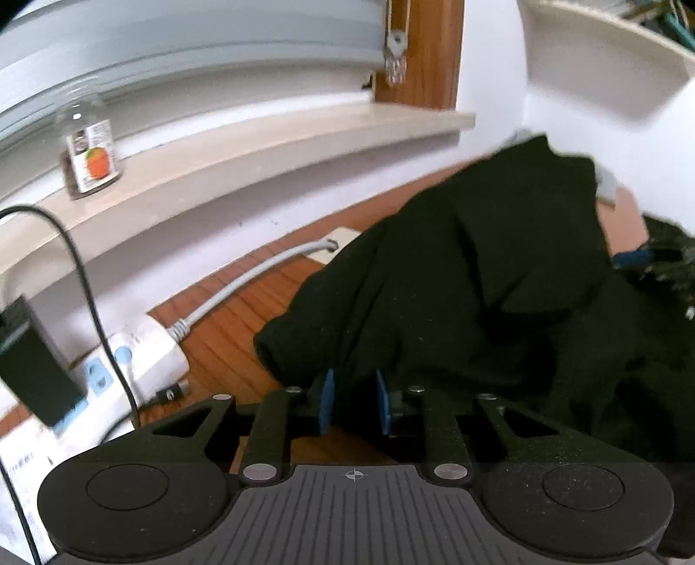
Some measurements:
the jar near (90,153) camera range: 15 cm
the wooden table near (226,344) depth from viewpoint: 22 cm
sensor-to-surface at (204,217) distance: 25 cm
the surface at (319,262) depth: 29 cm
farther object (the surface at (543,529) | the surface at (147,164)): the surface at (147,164)
